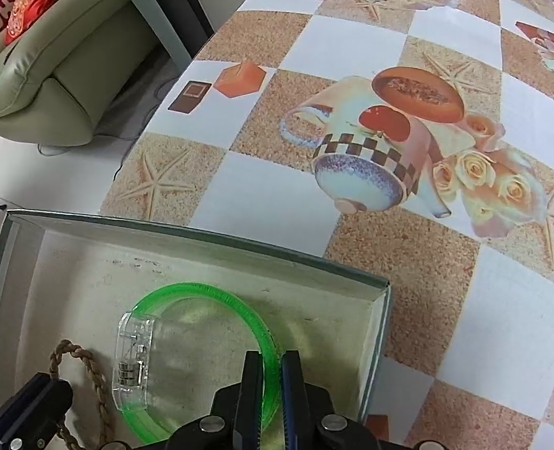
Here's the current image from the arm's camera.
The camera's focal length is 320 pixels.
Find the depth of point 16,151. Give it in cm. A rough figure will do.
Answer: 118 centimeters.
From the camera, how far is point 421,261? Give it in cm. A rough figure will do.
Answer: 13 centimeters.
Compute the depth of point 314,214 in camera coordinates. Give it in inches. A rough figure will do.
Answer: 6 inches.
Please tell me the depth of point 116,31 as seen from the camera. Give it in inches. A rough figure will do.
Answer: 27 inches.
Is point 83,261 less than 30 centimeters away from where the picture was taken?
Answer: Yes.
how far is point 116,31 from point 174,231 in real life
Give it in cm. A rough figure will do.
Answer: 88 centimeters.
